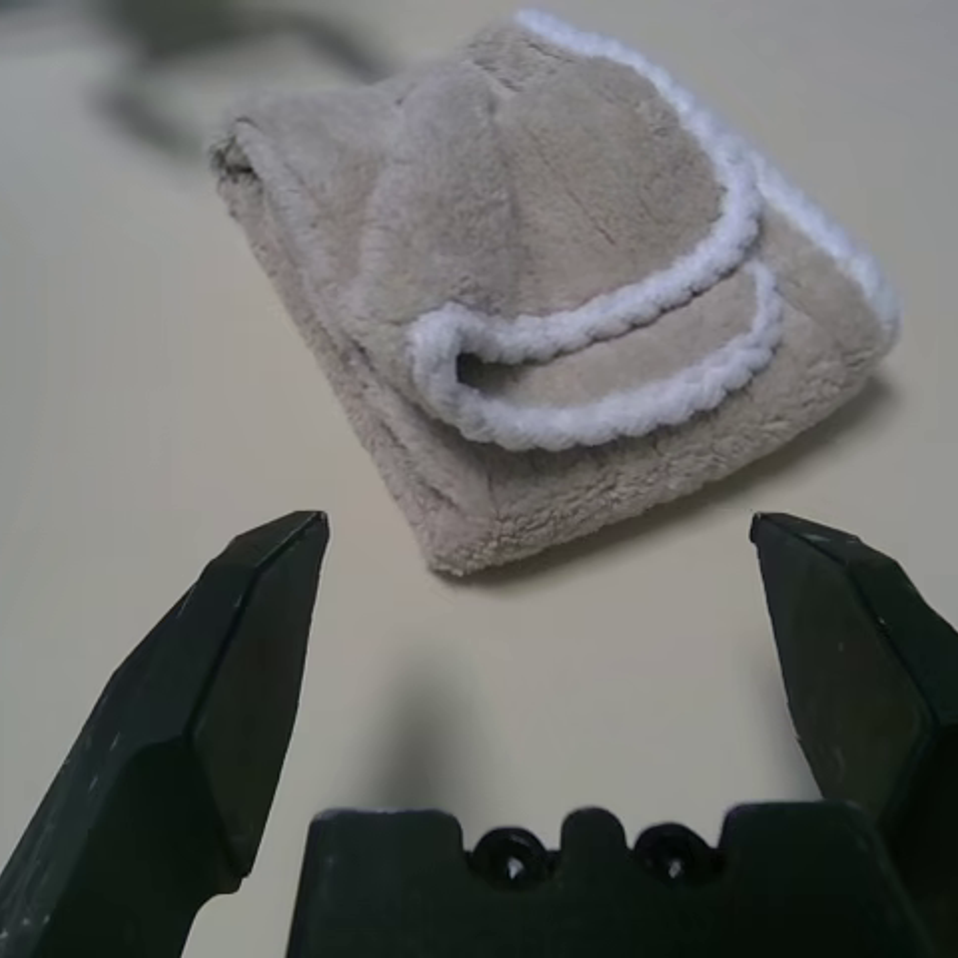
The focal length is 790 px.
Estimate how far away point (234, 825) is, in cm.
8.7
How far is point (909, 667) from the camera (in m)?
0.08
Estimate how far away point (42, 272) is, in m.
0.24
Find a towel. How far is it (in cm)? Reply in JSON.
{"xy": [569, 308], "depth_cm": 18.9}
